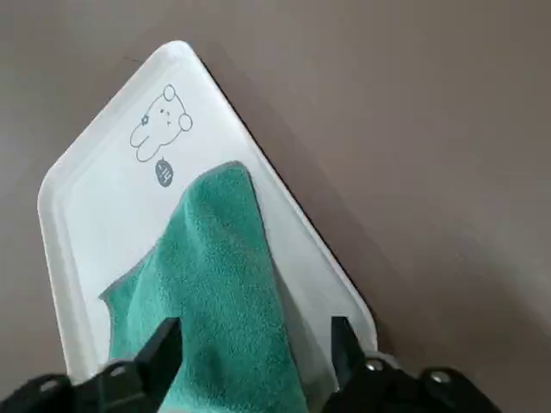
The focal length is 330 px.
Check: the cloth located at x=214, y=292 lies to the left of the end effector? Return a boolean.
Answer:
true
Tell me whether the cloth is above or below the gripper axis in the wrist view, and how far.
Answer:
Shift 0.8 cm up to line up.
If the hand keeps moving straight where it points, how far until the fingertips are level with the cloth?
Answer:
2.0 cm more.
